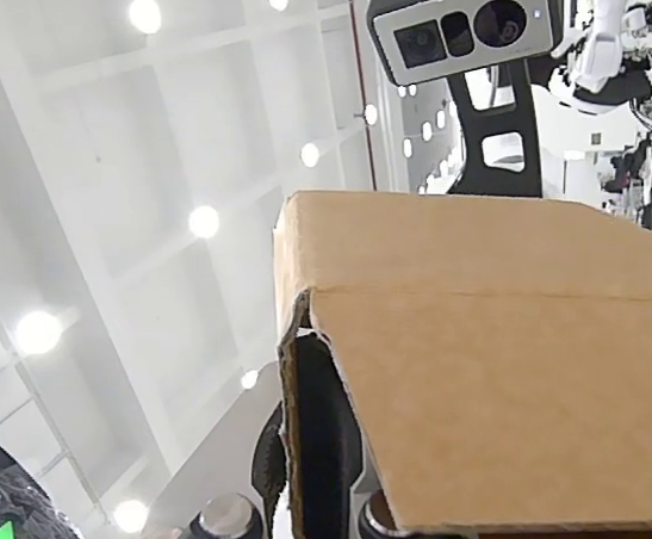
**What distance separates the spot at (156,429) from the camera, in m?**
4.32 meters

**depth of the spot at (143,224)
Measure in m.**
4.58 meters

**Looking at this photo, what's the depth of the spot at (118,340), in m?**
4.20 meters

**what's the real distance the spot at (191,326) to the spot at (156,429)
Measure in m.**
0.90 meters

